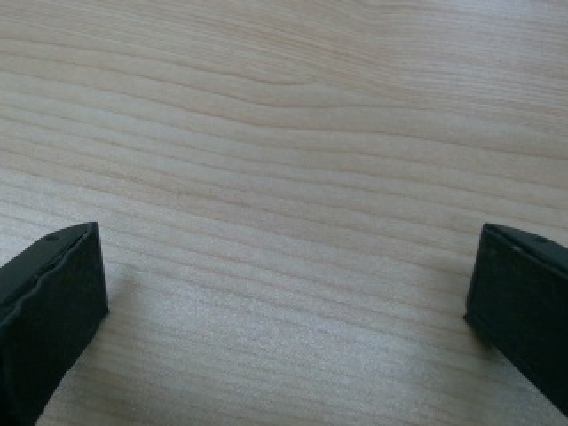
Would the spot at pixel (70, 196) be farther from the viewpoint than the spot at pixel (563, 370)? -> Yes.
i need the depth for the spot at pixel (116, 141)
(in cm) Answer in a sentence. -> The spot at pixel (116, 141) sits about 11.4 cm away.
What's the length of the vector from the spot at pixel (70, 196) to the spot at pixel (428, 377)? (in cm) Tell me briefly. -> 10.4 cm
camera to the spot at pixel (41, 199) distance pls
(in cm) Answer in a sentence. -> I'd estimate 10.3 cm.
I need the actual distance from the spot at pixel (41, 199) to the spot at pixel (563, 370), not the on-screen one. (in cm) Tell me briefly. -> Straight line: 12.4 cm.
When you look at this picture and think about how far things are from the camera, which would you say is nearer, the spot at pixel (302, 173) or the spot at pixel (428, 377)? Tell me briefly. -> Should be the spot at pixel (428, 377).
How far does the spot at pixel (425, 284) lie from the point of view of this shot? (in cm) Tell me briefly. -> Approximately 10.0 cm.
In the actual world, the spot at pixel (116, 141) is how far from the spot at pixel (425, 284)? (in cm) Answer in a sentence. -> They're about 9.6 cm apart.
